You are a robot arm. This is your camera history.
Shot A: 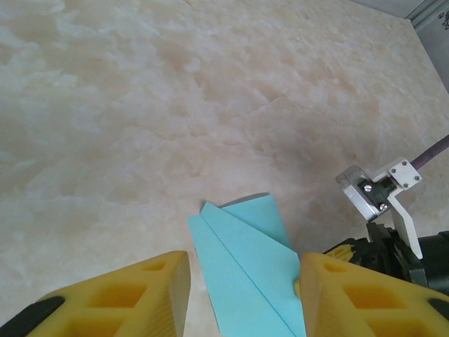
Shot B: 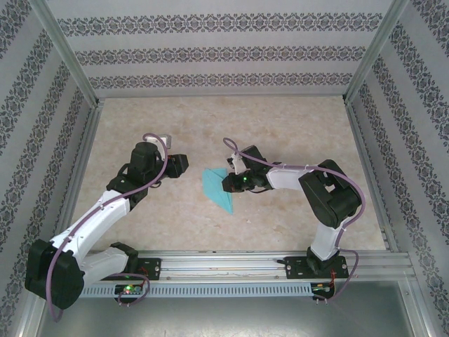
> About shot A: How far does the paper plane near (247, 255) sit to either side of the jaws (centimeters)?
0.3 cm right, approximately.
